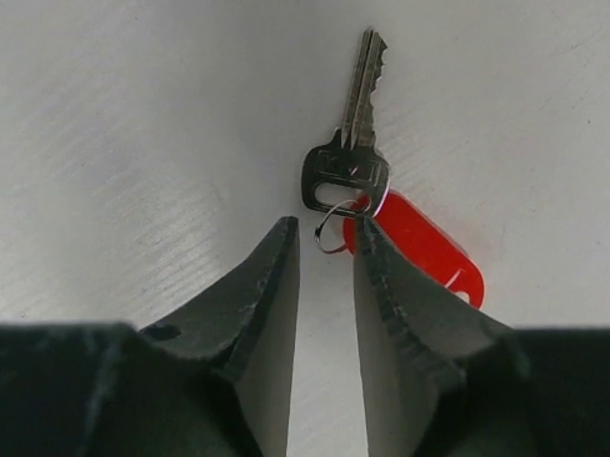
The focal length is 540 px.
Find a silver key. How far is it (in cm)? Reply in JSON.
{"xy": [345, 162], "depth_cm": 15.4}
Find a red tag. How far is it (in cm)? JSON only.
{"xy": [423, 241], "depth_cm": 16.1}
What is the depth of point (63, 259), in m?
0.153
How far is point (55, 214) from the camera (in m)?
0.150
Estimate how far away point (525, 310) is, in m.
0.175
